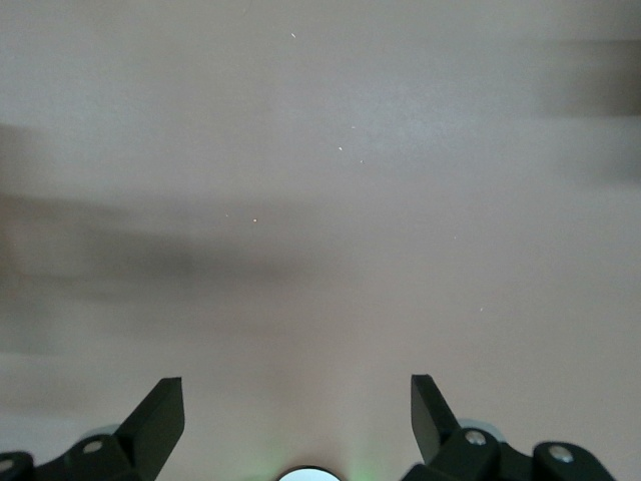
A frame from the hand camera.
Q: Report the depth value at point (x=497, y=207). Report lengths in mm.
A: Point (x=497, y=207) sits about 594 mm away.
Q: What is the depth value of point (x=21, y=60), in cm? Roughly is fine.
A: Around 57 cm.
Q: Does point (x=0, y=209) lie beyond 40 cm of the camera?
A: Yes.
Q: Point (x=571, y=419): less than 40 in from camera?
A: Yes.
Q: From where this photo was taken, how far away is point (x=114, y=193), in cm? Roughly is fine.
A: Looks like 61 cm.
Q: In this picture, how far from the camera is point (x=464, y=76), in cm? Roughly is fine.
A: Its depth is about 55 cm.
